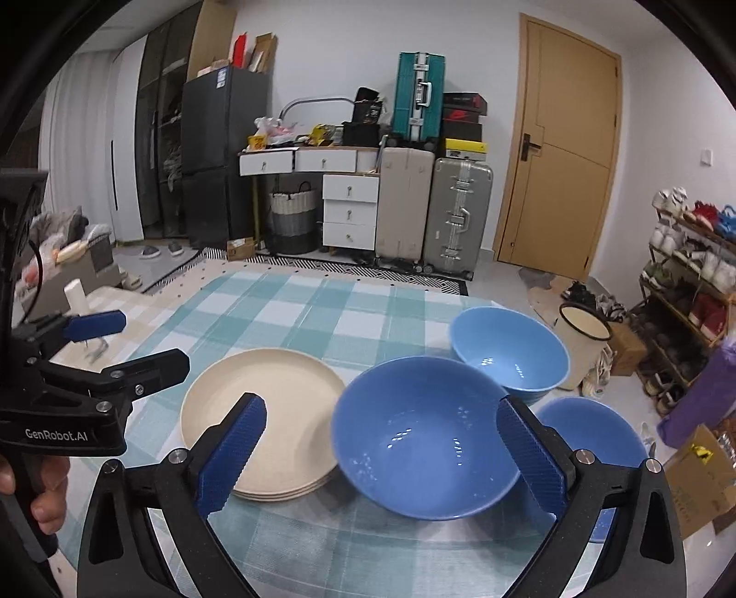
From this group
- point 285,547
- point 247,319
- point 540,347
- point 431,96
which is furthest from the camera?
point 431,96

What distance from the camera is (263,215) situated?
219.6 cm

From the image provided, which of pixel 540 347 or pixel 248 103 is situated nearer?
pixel 540 347

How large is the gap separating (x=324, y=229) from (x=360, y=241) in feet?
0.96

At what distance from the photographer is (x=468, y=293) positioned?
1824 mm

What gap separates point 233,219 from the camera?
200.8cm

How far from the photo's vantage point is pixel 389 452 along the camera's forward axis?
302 millimetres

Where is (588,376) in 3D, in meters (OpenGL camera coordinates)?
(1.006, -0.284, -1.076)

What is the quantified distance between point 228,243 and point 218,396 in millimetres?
2045

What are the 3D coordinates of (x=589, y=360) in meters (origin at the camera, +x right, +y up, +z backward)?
(0.916, -0.191, -0.982)

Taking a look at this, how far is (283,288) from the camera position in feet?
1.95

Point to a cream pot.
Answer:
(584, 329)

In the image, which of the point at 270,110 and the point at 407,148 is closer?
the point at 407,148

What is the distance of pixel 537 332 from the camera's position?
412 millimetres

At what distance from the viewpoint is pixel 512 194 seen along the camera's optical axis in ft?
6.98

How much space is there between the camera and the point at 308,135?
5.858 ft

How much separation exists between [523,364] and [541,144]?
7.972 feet

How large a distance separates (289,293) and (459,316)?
36.0 cm
